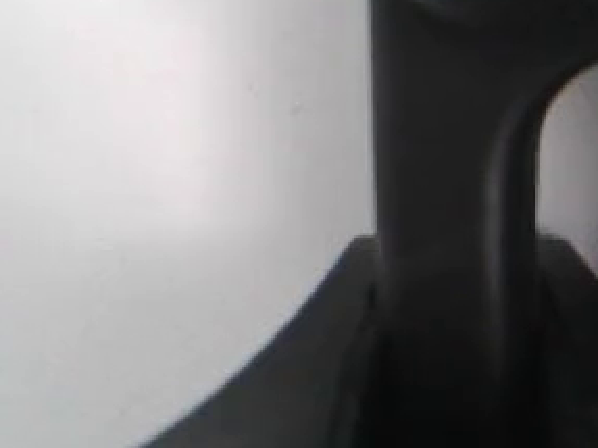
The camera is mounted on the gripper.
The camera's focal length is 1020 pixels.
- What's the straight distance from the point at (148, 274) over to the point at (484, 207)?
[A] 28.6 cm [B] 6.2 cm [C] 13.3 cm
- B
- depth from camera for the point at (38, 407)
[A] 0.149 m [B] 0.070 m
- A
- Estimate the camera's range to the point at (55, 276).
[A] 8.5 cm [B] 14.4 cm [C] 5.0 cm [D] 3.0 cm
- B
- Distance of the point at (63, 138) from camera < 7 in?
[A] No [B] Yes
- B
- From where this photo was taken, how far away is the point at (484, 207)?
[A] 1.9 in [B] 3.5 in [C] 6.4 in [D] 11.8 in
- B
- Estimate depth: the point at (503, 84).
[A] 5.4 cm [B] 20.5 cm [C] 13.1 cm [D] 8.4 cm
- D
